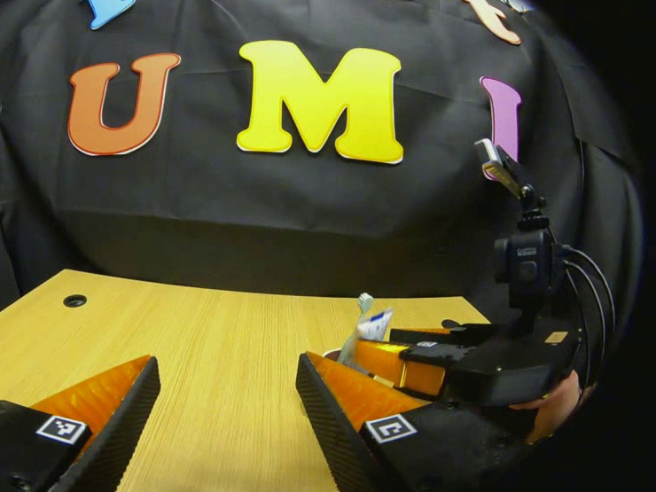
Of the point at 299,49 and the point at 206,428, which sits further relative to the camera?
the point at 299,49

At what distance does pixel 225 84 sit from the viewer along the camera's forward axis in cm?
46.9

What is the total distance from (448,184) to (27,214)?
1.063m

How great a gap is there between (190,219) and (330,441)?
0.547 metres

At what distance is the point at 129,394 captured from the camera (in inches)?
3.18

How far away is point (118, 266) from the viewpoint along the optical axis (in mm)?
521

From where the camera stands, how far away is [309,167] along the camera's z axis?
1.834 ft

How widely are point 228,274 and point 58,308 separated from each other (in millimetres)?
386

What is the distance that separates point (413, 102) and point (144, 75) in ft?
1.968

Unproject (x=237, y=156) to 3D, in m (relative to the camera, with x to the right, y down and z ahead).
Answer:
(-0.171, -0.205, 0.518)

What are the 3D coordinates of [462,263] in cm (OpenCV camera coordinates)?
(36.9, 5.1, 70.4)

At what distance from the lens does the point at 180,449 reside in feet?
0.718

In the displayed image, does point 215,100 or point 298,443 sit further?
point 215,100

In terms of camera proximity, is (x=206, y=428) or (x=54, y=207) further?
(x=54, y=207)

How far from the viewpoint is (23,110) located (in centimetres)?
31.5

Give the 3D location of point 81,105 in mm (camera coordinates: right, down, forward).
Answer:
(-525, -385, 386)

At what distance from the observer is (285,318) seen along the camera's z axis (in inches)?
21.45

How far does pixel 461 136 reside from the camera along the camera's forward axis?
1.878 ft

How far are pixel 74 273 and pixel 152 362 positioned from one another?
2.112 feet

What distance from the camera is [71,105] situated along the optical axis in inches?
14.84

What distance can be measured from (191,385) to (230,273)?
1.009 feet
